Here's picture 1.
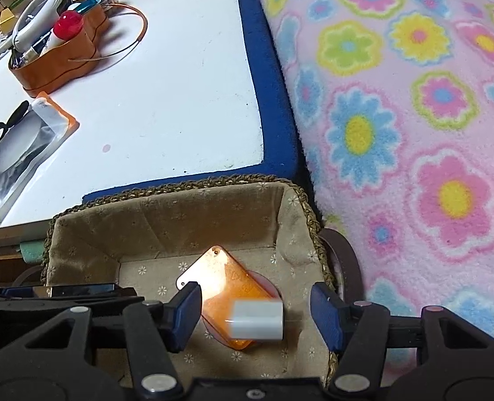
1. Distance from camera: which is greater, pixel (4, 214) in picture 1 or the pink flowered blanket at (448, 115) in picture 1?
pixel (4, 214) in picture 1
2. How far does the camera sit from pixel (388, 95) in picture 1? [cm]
21.2
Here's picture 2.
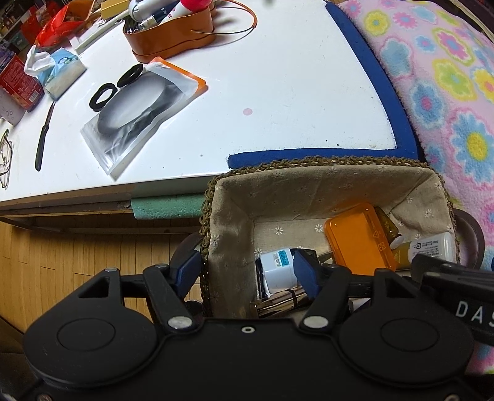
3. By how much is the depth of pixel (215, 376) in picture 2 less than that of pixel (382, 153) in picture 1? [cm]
16.0
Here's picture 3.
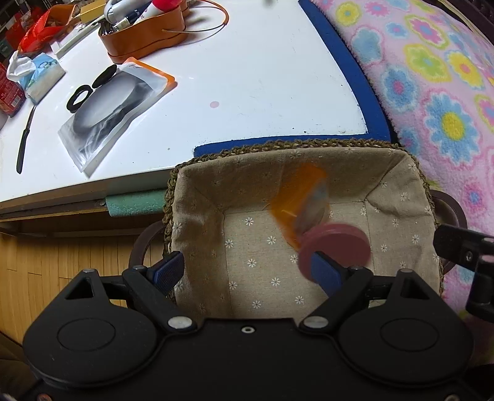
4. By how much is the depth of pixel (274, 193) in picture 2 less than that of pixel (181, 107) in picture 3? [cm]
3.5
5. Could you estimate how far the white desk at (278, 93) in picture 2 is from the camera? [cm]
24.2
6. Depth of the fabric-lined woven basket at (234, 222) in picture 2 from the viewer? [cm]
20.3
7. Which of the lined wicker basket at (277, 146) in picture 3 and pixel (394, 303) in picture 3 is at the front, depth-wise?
pixel (394, 303) in picture 3
